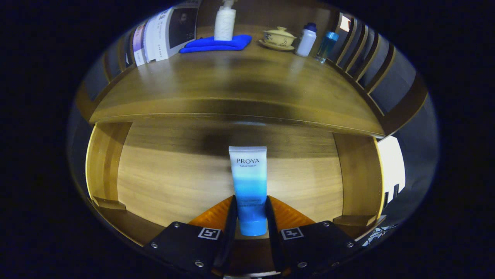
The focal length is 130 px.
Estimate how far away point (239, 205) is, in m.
0.12
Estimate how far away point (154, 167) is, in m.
0.17
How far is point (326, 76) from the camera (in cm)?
17.0
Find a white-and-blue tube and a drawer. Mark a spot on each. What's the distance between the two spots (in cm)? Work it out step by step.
White-and-blue tube: pixel (249, 186), depth ~ 12.1 cm
Drawer: pixel (162, 182), depth ~ 16.1 cm
Difference across the image ~ 14.4 cm
Depth difference = 16.1 - 12.1 = 4.0 cm
Distance = sqrt(difference across the image**2 + depth difference**2) = sqrt(14.4**2 + 4.0**2) = 14.9 cm
